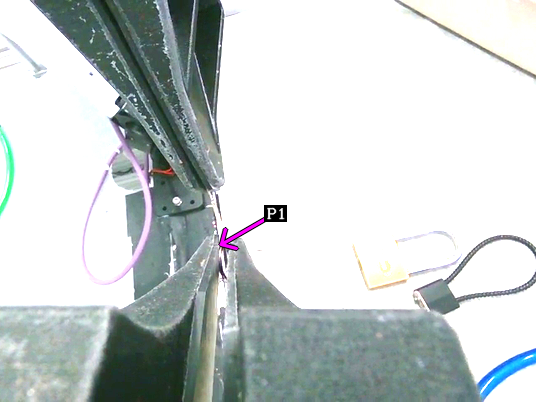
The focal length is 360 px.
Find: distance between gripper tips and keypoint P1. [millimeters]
12 mm
